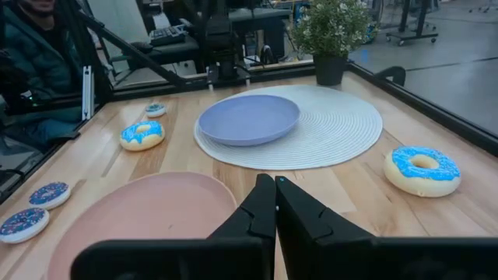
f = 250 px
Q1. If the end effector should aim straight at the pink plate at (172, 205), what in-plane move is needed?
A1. Left by 4.4 inches, down by 5.4 inches

